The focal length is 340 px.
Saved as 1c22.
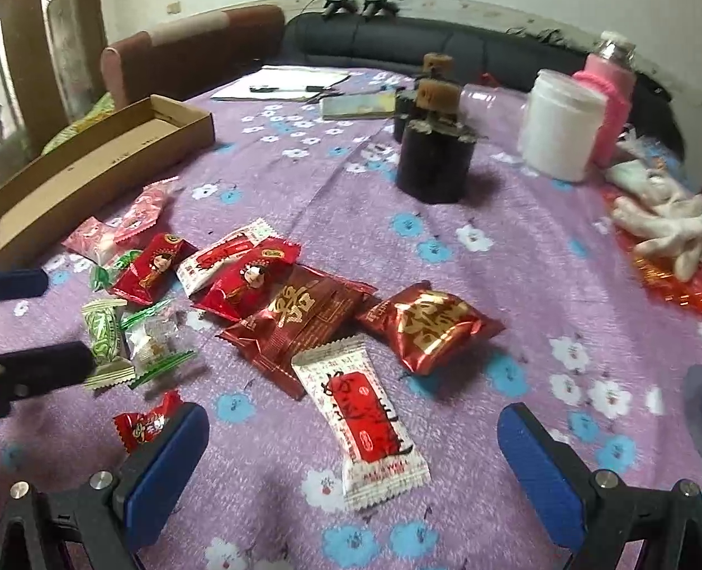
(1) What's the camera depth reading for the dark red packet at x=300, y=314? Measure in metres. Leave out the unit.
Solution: 0.168
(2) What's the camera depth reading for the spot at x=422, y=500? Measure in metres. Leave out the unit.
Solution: 0.122
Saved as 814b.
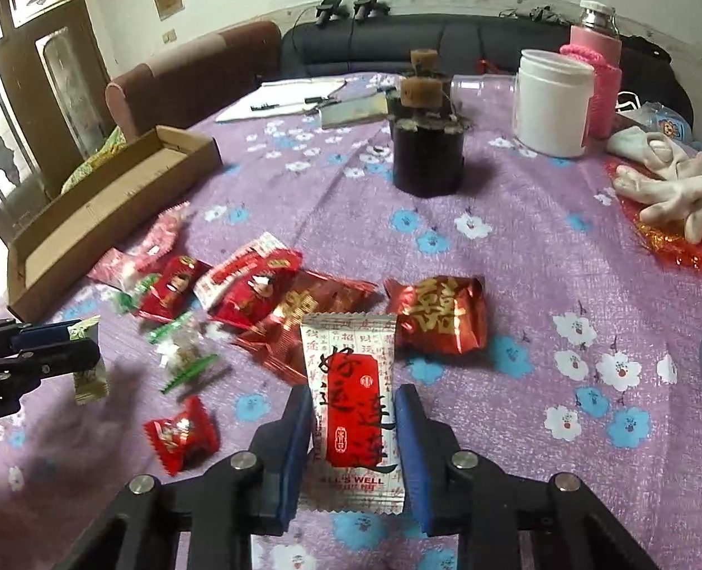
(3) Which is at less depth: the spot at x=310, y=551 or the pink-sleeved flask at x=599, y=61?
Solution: spot at x=310, y=551
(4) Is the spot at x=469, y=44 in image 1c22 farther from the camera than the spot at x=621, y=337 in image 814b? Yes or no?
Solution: Yes
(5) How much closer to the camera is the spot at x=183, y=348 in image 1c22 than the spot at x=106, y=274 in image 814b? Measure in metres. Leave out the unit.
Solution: 0.085
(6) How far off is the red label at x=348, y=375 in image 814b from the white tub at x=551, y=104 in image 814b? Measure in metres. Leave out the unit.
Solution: 0.324
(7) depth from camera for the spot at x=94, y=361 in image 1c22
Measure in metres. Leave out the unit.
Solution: 0.112
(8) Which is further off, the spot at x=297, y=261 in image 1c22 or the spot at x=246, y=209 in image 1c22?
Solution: spot at x=246, y=209 in image 1c22
